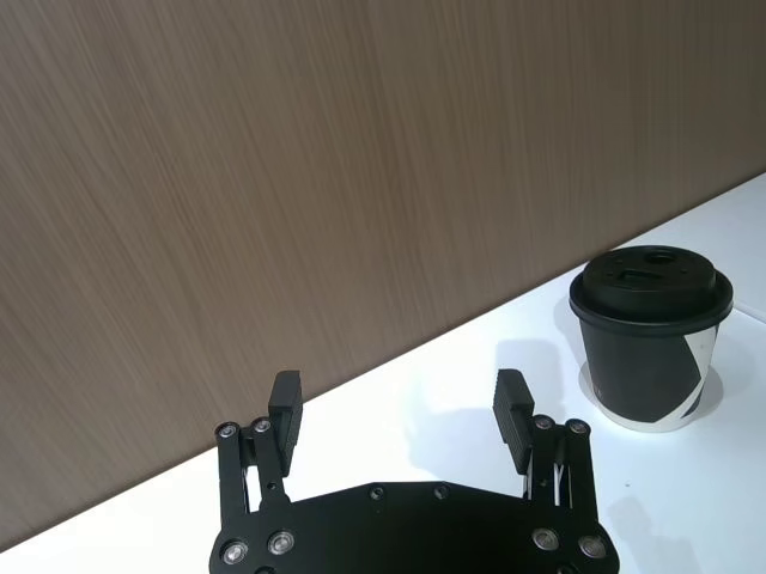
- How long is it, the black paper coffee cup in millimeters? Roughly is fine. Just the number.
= 120
